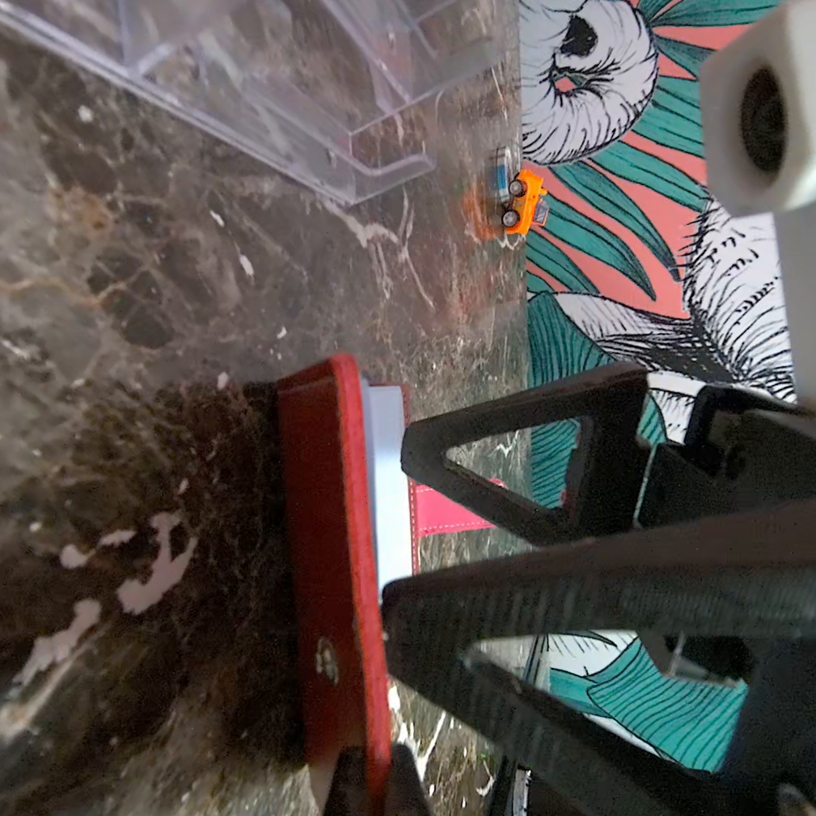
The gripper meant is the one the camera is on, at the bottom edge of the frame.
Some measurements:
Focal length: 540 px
Prompt: gripper to the small orange toy car: go left or go right?
1) right
2) left
Response: 1)

Prompt: Going 1000 mm along the direction the fingers point: short of the small orange toy car still?
1) Yes
2) No
Response: 2)

